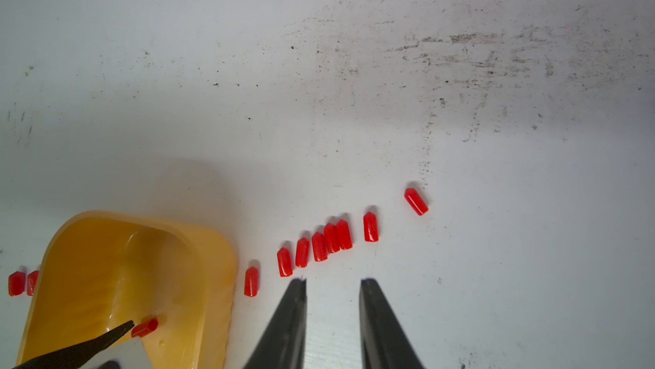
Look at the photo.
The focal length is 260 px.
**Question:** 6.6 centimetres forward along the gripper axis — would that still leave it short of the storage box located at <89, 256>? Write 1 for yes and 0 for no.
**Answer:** 1

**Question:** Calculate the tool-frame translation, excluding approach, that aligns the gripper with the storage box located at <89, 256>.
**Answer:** Move the gripper 0.236 metres to the left and 0.115 metres down.

